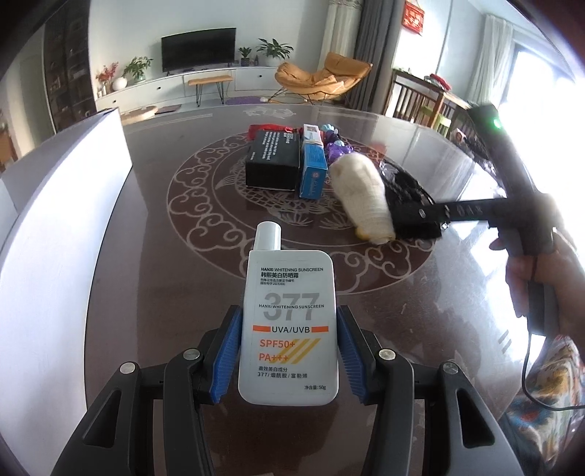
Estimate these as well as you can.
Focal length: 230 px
quick q: the spot at (152, 131) farther from cam than the spot at (382, 309)?
(A) No
(B) Yes
(B) Yes
quick q: the spot at (366, 110) farther from cam than the spot at (159, 201)?
(A) Yes
(B) No
(A) Yes
quick q: the spot at (123, 167) farther from cam than the spot at (250, 316)?
(A) No
(B) Yes
(B) Yes
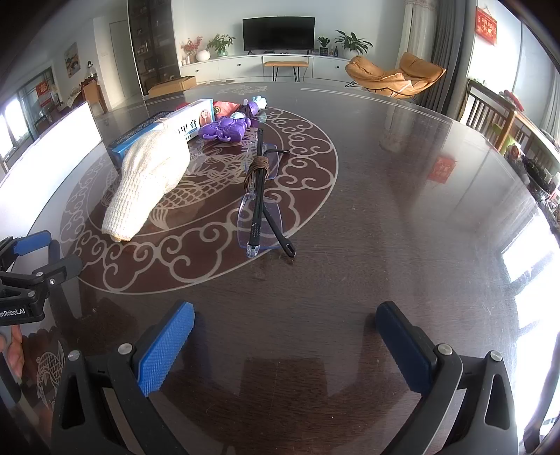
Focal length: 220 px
quick q: the spot at (323, 326) farther from cam than the spot at (161, 169)?
(A) Yes
(B) No
(B) No
quick q: the spot at (192, 77) farther from cam than the spot at (316, 162)?
(A) No
(B) Yes
(B) Yes
quick q: the spot at (459, 291) farther from cam than the spot at (145, 354)?
(A) No
(B) Yes
(B) Yes
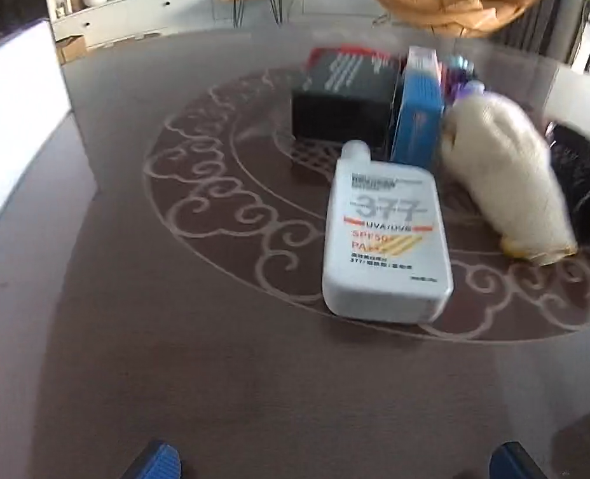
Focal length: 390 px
quick q: the spot at (366, 56) farther from cam than the spot at (454, 121)?
(A) Yes
(B) No
(A) Yes
quick q: the spot at (545, 401) farther from cam than the spot at (191, 48)?
(A) Yes
(B) No
(B) No
quick q: the spot at (227, 35) farther from cam than the spot at (377, 271)?
(A) No
(B) Yes
(B) Yes
